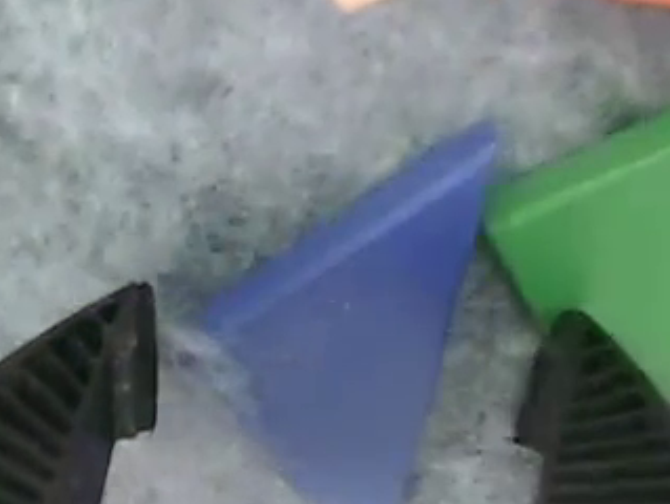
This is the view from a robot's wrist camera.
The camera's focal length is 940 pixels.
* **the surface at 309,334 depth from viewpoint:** 4.6 inches
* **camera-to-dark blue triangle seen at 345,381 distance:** 4.8 inches
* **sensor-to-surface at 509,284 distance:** 4.8 inches
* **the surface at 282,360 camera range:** 4.7 inches
